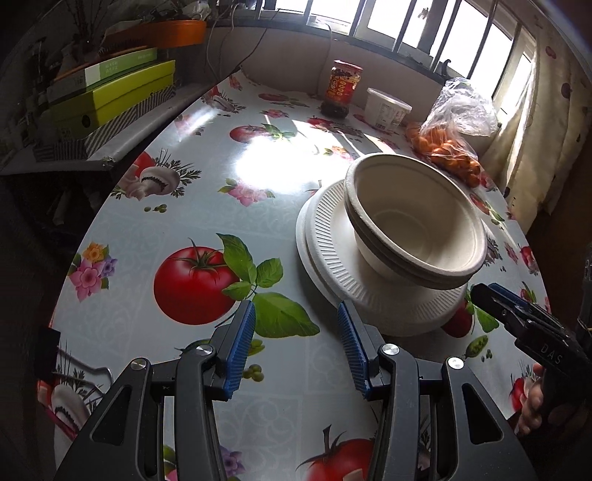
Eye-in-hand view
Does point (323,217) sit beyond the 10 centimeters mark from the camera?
yes
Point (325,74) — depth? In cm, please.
around 52.0 centimeters
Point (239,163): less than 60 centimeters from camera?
yes
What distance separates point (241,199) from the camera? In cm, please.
around 22.4 centimeters
